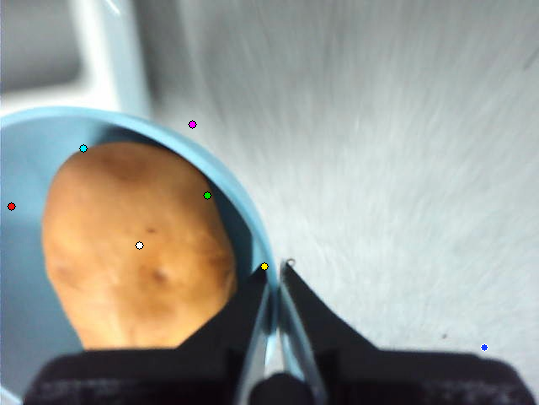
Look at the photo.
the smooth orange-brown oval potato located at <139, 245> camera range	11.8 cm.
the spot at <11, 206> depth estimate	14.2 cm.
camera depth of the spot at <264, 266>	12.4 cm.
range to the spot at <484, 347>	27.9 cm.
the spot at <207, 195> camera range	13.4 cm.
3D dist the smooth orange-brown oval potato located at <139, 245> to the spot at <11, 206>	6.2 cm.
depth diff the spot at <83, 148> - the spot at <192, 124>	-14.8 cm.
